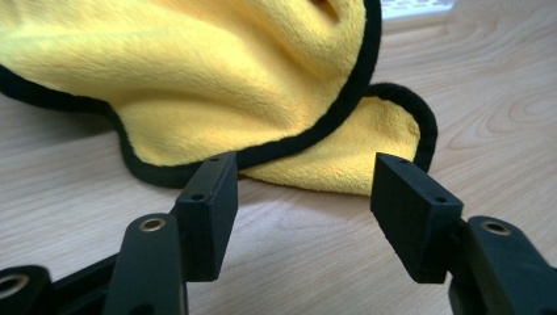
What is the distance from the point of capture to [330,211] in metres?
0.146

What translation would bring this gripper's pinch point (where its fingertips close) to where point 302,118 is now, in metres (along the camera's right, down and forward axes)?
(0.002, -0.027, 0.028)

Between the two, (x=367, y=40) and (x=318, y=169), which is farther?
(x=318, y=169)

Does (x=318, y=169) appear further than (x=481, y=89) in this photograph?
No

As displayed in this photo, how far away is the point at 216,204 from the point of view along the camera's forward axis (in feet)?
0.243

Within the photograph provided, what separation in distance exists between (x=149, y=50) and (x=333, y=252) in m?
0.120

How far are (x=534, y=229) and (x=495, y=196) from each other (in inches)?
0.92

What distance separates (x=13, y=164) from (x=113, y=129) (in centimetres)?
4.6

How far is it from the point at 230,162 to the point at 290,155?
5.6 cm

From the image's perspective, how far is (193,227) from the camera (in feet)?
0.230

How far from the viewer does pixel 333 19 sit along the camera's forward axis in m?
0.127

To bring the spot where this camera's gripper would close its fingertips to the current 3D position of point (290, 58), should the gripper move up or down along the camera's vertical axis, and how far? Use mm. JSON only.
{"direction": "up", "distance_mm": 55}

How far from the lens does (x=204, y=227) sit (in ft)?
0.229

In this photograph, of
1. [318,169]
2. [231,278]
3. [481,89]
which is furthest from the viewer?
[481,89]

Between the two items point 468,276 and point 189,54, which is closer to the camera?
point 468,276

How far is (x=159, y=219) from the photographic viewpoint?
66mm

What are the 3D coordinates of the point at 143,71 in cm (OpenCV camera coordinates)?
(-5.8, -3.7, 12.1)

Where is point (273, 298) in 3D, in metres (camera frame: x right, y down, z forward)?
(-0.002, 0.058, 0.116)

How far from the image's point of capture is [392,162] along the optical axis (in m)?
0.092

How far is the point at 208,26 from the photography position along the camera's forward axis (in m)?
0.131

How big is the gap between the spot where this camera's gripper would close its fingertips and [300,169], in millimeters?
32

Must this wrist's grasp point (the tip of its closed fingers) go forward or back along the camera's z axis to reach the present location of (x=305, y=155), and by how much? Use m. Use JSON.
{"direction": "forward", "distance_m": 0.035}

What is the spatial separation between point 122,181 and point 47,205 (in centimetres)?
3.1

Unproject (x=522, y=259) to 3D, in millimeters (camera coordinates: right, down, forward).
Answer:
(47, 19, 54)

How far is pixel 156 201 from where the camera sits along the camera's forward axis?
5.36 inches

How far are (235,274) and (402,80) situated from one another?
0.196m

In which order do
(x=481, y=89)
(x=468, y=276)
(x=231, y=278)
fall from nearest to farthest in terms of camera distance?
1. (x=468, y=276)
2. (x=231, y=278)
3. (x=481, y=89)
